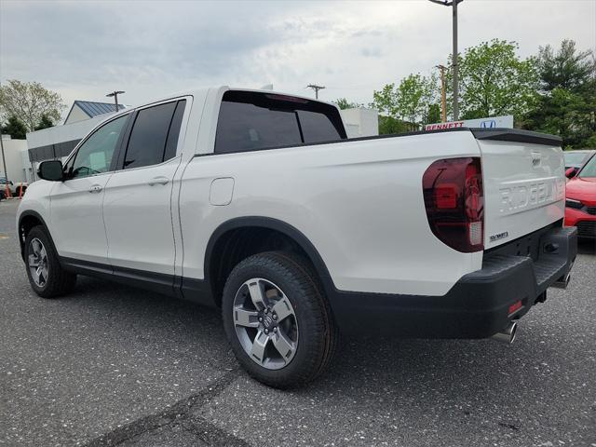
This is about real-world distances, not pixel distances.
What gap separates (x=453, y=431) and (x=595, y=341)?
1758 mm

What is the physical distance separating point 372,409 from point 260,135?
6.59 feet

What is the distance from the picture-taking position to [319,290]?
8.09 ft

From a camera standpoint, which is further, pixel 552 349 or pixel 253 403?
pixel 552 349

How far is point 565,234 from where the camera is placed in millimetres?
3045

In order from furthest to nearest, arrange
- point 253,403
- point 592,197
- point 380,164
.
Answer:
point 592,197
point 253,403
point 380,164

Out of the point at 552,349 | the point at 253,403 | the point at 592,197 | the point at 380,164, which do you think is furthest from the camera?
the point at 592,197

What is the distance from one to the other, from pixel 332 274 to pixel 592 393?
1.64 m

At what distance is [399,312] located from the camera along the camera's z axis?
2174 mm

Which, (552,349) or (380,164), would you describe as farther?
(552,349)

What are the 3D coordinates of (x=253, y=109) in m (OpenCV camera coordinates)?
(-0.33, -0.85, 3.42)

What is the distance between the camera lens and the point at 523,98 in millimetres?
40125

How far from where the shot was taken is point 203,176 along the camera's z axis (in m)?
2.91

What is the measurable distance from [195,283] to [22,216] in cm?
298

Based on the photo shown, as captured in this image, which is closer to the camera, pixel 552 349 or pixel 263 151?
pixel 263 151

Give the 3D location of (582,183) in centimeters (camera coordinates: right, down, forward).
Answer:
(404, -56, 652)

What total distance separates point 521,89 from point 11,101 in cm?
6870

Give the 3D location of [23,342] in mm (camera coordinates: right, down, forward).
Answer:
(-2121, 918, 3551)

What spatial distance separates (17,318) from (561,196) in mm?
4591

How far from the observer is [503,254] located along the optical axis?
2.33 metres

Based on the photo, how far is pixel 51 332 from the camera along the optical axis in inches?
147

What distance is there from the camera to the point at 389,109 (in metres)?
47.7

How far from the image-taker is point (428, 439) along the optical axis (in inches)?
85.7
